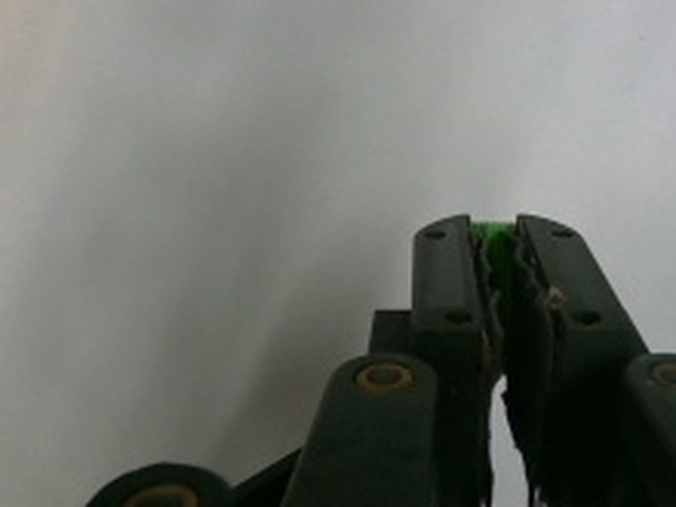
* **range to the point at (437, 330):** 7.7cm
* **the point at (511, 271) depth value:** 9.9cm
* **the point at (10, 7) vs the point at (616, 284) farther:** The point at (10, 7)
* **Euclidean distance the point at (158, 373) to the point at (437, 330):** 11.5cm
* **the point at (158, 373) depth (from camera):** 17.5cm
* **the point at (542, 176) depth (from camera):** 16.2cm
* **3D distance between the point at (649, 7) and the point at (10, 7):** 16.5cm
